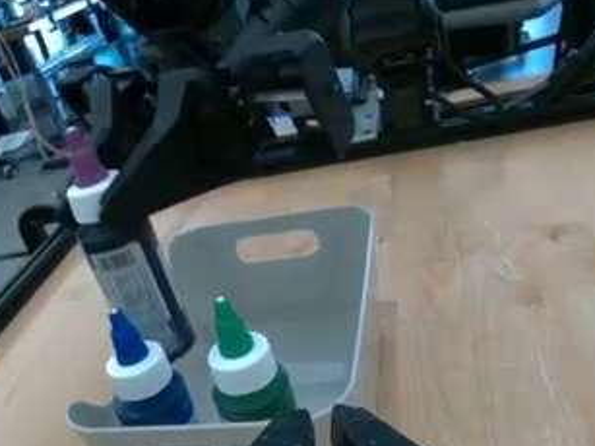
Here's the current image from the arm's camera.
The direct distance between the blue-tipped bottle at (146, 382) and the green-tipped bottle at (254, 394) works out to 50 millimeters.
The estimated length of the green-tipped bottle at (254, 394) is 53 millimeters.
